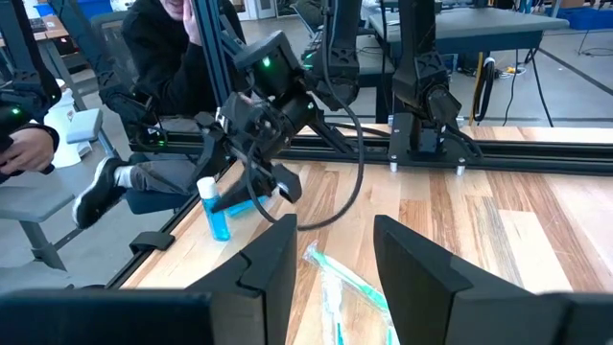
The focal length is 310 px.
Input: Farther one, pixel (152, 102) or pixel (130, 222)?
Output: Probably pixel (130, 222).
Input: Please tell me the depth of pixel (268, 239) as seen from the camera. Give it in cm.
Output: I'd estimate 8.3 centimetres.
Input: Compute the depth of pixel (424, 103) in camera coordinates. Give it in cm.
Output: That's 48.2 centimetres.
